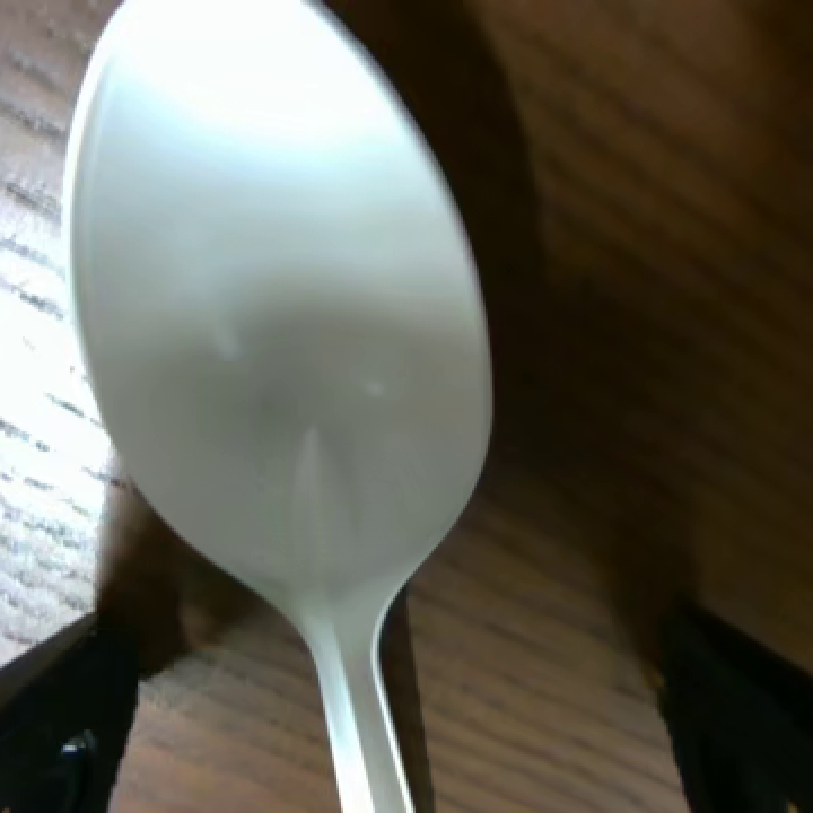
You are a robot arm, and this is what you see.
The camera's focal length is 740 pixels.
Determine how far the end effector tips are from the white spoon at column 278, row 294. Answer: 52 millimeters
